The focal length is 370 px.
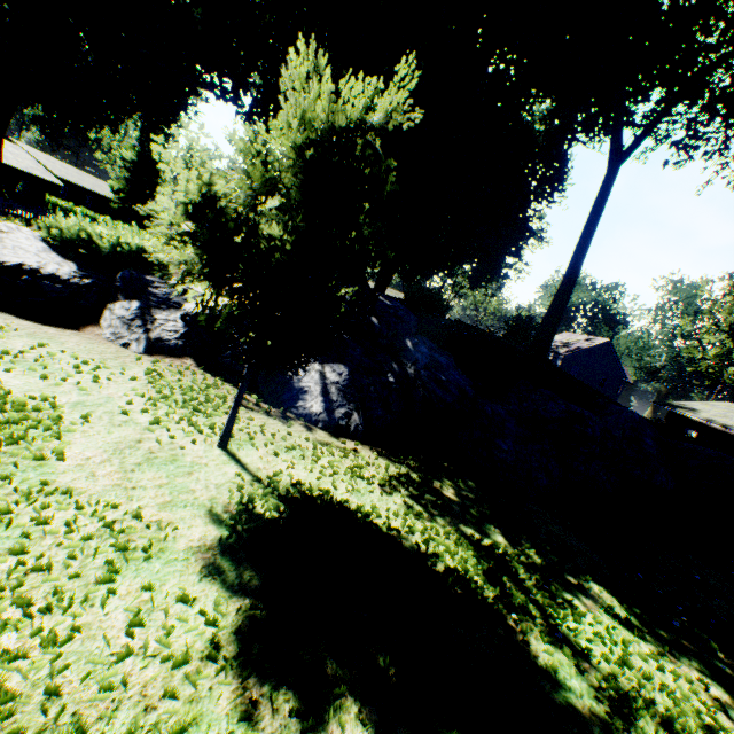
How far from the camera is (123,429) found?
15.6ft

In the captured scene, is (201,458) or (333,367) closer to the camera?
(201,458)

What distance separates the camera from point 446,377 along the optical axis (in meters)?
8.93

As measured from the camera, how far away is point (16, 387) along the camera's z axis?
479cm

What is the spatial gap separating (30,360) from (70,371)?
1.74 feet

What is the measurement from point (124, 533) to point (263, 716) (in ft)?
6.18

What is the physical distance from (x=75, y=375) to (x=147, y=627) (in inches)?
182

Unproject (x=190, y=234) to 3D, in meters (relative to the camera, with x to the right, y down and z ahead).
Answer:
(-1.87, -1.40, 3.89)

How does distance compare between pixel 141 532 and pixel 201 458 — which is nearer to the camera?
pixel 141 532

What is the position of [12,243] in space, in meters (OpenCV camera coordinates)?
(-7.79, -2.71, 8.05)

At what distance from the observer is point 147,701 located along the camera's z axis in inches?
85.5

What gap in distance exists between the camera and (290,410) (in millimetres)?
7621

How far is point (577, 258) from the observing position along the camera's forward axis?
1434cm

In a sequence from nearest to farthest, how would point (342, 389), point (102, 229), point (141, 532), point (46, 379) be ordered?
point (141, 532)
point (46, 379)
point (342, 389)
point (102, 229)

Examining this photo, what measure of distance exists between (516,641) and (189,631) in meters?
3.15

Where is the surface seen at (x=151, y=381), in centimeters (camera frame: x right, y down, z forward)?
(-374, 25, 638)

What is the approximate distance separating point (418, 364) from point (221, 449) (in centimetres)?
530

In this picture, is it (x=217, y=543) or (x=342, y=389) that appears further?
(x=342, y=389)

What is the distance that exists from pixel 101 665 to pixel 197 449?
9.49ft

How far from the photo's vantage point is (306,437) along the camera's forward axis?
6.55m

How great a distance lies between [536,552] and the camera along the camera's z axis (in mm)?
5734

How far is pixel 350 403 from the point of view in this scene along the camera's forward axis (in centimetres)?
766

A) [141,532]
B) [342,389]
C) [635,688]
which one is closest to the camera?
[141,532]
